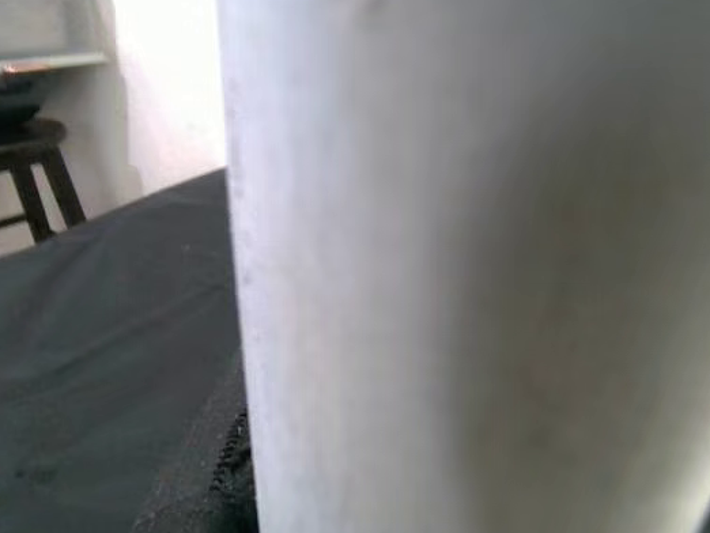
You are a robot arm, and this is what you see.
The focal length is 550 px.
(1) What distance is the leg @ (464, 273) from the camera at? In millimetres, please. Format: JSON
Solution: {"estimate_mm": 46}
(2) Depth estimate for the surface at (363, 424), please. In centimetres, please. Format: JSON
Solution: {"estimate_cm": 5.3}
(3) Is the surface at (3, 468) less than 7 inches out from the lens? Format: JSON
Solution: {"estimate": false}
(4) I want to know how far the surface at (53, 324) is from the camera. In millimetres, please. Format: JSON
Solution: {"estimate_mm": 382}
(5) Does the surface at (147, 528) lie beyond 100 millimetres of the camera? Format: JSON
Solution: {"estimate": false}
